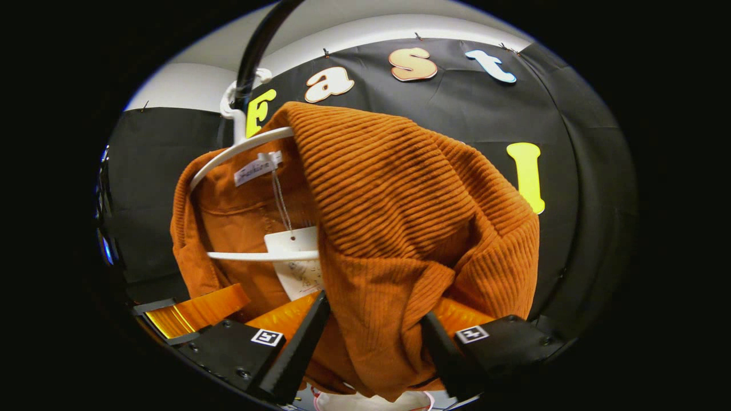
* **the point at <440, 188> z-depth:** 8.2 cm.
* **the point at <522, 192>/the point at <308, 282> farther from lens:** The point at <522, 192>.
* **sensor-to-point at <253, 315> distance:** 13.8 cm.
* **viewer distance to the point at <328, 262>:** 9.6 cm.
